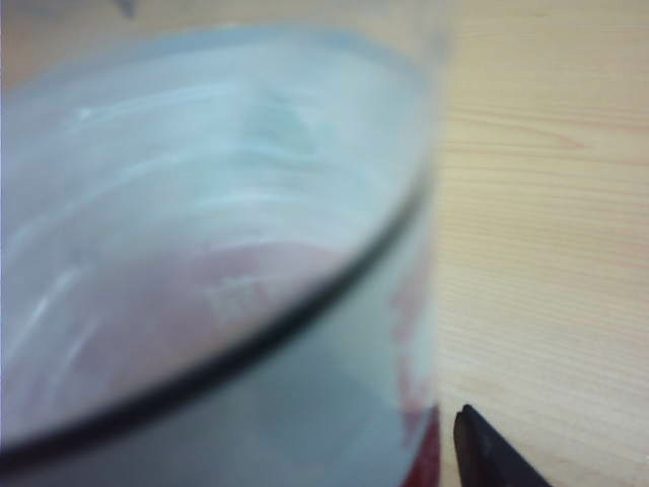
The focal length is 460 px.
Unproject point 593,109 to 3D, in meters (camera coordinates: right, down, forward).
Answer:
(0.150, -0.076, 0.264)

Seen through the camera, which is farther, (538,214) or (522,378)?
(538,214)

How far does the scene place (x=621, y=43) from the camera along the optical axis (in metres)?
0.32

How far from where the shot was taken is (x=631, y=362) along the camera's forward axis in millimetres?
153

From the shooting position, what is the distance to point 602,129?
24.9cm

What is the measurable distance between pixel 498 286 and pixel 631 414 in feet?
0.20

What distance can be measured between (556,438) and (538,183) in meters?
0.13

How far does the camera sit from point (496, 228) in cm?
20.8

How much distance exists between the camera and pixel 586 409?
14.4 centimetres

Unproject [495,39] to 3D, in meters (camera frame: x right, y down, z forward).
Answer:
(0.126, -0.155, 0.354)

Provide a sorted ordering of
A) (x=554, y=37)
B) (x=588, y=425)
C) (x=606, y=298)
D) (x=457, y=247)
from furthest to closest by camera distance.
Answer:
(x=554, y=37), (x=457, y=247), (x=606, y=298), (x=588, y=425)

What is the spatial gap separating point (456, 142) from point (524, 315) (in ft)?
0.40

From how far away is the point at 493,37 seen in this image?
0.36 meters

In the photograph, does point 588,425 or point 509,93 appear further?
point 509,93

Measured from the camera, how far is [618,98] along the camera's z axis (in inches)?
10.55

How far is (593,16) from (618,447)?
1.124 feet

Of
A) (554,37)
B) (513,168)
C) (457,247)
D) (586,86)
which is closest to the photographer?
(457,247)

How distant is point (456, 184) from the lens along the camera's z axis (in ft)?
0.77

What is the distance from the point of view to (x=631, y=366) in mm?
152

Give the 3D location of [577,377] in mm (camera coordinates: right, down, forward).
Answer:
(81, 45, 152)

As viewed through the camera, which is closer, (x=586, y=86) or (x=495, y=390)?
(x=495, y=390)

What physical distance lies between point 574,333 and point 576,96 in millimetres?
174

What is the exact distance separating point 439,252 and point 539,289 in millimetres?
43
